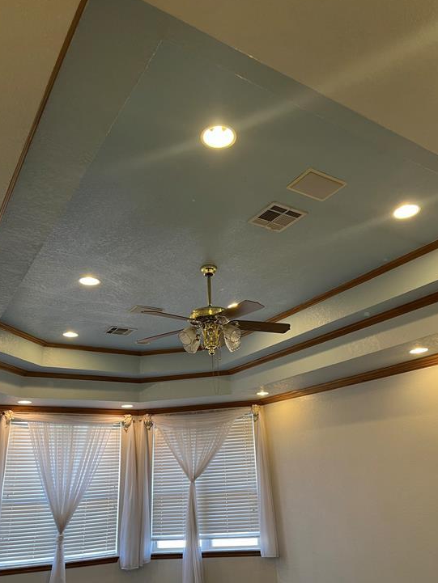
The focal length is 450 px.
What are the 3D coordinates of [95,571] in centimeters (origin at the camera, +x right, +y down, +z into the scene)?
(-146, 331, 535)

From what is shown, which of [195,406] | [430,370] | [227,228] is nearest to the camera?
[227,228]

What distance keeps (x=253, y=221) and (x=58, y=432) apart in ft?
13.7

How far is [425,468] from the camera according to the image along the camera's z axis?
401 centimetres

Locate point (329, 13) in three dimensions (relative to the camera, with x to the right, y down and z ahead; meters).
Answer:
(0.27, -0.68, 1.11)

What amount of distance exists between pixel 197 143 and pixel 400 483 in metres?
3.70

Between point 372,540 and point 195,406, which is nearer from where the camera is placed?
point 372,540

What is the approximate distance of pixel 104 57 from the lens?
1.30m

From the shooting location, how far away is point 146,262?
10.5 feet

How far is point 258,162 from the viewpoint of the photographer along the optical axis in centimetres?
226

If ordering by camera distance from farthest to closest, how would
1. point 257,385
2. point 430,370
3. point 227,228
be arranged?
point 257,385, point 430,370, point 227,228

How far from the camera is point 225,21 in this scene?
1120 millimetres

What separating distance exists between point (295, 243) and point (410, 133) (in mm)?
1592

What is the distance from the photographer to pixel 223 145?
83.8 inches

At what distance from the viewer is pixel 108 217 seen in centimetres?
263

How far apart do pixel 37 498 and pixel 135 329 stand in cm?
256

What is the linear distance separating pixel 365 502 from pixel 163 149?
3.98 meters

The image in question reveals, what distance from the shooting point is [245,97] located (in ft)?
6.09

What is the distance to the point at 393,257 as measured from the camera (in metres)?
3.32

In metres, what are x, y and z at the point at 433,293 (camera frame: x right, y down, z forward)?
(1.57, 0.01, 3.30)

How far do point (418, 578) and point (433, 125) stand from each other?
4.04 m

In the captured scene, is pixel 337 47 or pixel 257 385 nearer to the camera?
pixel 337 47

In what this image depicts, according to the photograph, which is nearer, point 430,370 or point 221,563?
point 430,370
